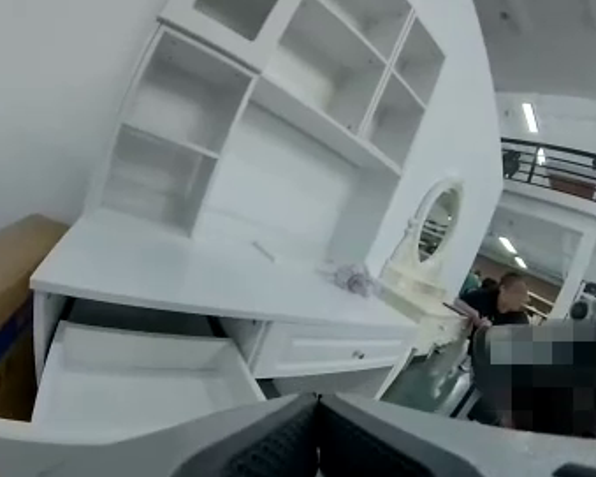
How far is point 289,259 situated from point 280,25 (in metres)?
0.774

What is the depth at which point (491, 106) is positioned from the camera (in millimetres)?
1769

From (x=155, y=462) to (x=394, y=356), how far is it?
2.912ft

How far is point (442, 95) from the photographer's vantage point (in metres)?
1.404

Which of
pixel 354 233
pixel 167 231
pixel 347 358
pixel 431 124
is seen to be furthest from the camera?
pixel 431 124

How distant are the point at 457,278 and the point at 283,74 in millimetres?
2307

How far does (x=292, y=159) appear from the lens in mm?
1070

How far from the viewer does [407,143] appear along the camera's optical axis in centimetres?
107.0

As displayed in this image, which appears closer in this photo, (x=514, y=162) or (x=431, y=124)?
(x=431, y=124)

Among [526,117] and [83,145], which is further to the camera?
[526,117]

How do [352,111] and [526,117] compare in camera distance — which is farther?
[526,117]

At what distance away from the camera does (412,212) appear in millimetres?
1574

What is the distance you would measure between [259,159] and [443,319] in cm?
126.9

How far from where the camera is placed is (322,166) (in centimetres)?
115.4

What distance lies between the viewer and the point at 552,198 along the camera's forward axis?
3.032 metres

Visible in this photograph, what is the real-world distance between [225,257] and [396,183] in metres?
0.770

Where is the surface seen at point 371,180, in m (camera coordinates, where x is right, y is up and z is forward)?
(0.337, 0.271, 1.191)

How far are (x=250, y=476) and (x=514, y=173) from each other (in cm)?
555.3

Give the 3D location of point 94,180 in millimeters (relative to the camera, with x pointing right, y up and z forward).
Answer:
(-487, 149, 554)

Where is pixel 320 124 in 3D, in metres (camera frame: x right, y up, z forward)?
(0.076, 0.395, 0.887)

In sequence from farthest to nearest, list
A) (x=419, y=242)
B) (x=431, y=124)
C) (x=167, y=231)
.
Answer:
(x=419, y=242) → (x=431, y=124) → (x=167, y=231)

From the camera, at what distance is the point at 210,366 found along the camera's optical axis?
519 mm

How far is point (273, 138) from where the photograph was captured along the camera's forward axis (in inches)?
39.39
